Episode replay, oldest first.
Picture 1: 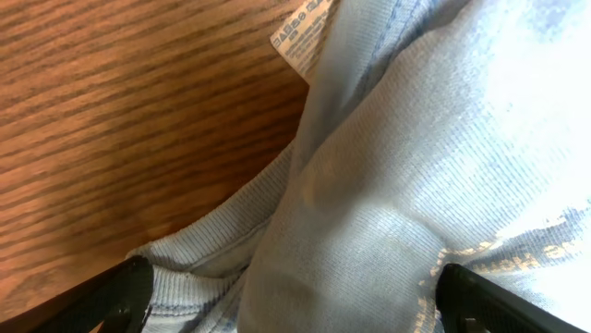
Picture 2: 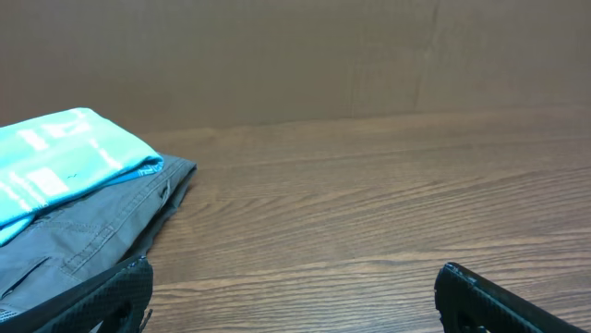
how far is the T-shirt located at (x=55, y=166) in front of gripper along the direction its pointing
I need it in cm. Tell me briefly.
Roughly 20.5 cm ahead of the tips.
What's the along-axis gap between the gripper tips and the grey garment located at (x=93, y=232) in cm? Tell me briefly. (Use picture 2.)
The grey garment located at (x=93, y=232): 14.0 cm.
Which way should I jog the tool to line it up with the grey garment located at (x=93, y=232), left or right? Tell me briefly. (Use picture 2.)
From what I can see, left.
